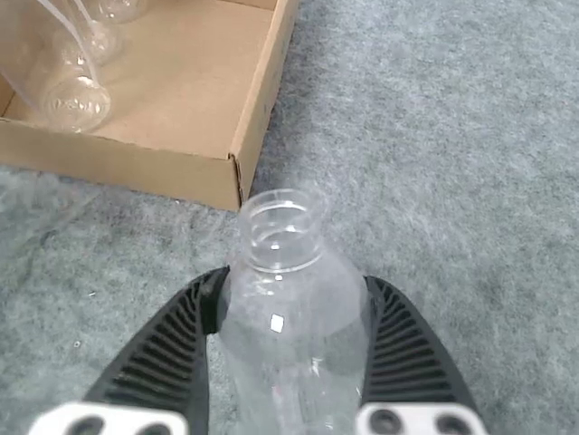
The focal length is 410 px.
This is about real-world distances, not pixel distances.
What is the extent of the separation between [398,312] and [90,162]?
0.179 m

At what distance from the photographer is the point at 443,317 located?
0.716ft

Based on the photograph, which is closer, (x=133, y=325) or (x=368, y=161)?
(x=133, y=325)

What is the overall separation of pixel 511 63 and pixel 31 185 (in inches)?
13.10

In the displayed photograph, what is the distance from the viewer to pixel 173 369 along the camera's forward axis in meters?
0.089

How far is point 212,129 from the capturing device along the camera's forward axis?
25.9cm

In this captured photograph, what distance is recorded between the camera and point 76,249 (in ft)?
0.718

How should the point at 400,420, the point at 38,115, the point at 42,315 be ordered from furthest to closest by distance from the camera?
the point at 38,115
the point at 42,315
the point at 400,420

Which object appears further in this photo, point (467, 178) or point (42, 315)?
point (467, 178)

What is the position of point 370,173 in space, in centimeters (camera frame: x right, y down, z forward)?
(4.5, -2.8, 25.5)

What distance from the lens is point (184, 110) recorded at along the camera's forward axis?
0.869 ft

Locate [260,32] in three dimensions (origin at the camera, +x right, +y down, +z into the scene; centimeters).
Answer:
(-2.8, -13.5, 29.6)

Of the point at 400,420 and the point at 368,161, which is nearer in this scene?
the point at 400,420

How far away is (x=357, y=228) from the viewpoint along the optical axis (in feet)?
0.778

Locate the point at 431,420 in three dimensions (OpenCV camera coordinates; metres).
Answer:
(0.024, 0.036, 0.074)

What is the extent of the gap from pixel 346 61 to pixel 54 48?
0.198 metres

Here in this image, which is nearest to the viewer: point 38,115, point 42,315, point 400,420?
point 400,420

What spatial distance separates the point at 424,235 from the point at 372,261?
37 millimetres

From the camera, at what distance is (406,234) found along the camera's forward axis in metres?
0.238

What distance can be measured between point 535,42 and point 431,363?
1.055 feet

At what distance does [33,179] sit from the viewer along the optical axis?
0.770 feet

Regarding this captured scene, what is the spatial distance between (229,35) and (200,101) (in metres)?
0.061

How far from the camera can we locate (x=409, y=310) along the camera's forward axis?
0.359 feet
